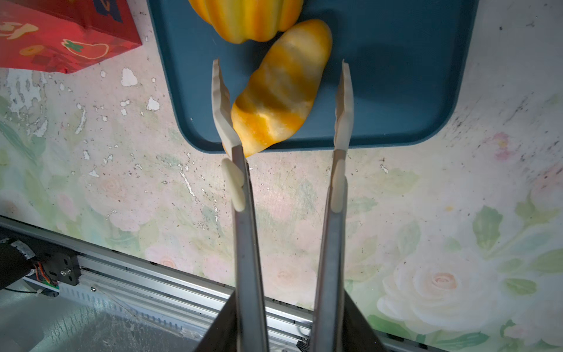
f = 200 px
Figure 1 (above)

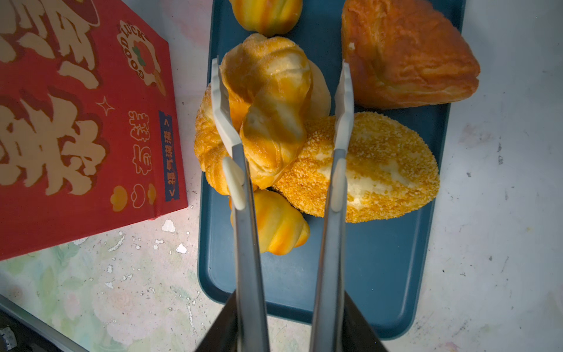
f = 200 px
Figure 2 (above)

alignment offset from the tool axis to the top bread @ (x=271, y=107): 1 cm to the left, 7 cm up
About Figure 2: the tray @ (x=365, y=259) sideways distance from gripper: 10 cm to the right
